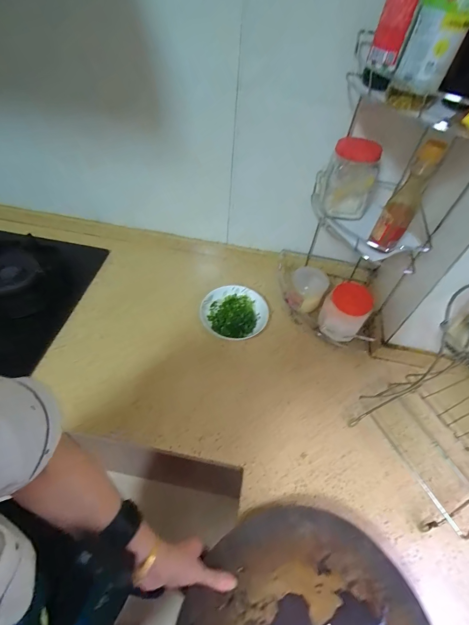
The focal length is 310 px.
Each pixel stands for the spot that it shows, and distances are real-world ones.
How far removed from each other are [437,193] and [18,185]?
1.265m

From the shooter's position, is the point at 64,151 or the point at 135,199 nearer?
the point at 64,151

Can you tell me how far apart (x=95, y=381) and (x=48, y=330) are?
224mm

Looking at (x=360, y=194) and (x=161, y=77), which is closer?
(x=360, y=194)

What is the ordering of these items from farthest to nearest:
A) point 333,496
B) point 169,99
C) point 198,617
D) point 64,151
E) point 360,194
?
point 64,151
point 169,99
point 360,194
point 333,496
point 198,617

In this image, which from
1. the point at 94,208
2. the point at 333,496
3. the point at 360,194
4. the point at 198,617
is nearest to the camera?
the point at 198,617

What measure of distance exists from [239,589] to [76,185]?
120.2cm

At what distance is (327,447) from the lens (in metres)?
0.621

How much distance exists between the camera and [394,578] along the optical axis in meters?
0.469

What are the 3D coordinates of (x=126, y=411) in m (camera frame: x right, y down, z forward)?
(-0.227, 0.207, 0.646)

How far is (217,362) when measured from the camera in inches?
28.68

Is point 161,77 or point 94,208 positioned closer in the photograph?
point 161,77

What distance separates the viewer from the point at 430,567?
0.515 m

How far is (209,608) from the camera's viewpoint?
43.5 centimetres

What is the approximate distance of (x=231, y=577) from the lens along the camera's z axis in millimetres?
448

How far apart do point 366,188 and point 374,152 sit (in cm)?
6.3

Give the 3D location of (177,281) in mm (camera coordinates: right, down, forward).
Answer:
(-173, -94, 930)

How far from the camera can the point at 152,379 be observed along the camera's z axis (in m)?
0.699

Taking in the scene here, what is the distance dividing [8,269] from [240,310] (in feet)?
1.997

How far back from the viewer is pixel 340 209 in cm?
65.2

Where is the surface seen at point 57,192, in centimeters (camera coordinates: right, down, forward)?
(-64.3, -43.6, 111.9)

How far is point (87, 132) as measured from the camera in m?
0.832

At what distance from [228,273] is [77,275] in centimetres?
42.6
